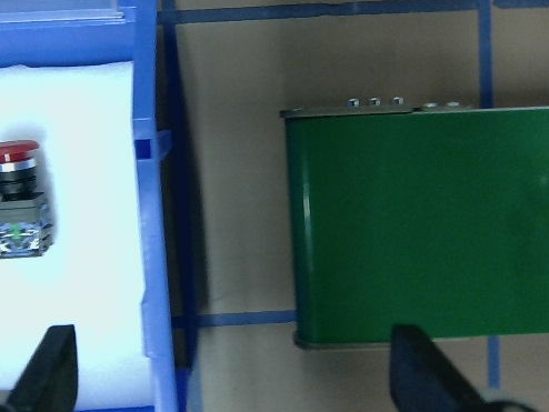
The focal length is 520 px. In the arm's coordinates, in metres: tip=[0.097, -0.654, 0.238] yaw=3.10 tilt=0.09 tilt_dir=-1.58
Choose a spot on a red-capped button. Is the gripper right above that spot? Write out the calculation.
Red-capped button: at (3, 151)
Spot straight below the gripper: (218, 216)
Offset right in the image: about -0.141 m
Offset up in the image: about 0.055 m
Image right, in the arm's axes = (cos(yaw), sin(yaw)) = (cos(3.10), sin(3.10)) = (-0.999, 0.042)
Image up, in the arm's axes = (-sin(yaw), cos(yaw)) = (-0.042, -0.999)
Move = offset right * image right + offset up * image up = -0.141 * (-0.999, 0.042) + 0.055 * (-0.042, -0.999) = (0.139, -0.061) m
Goal = tip + move = (0.097, -0.654) + (0.139, -0.061) = (0.236, -0.715) m
Length of the move = sqrt(0.139^2 + (-0.061)^2) = 0.152 m
Lined up (within 0.02 m)? 0.152 >= 0.02, so no
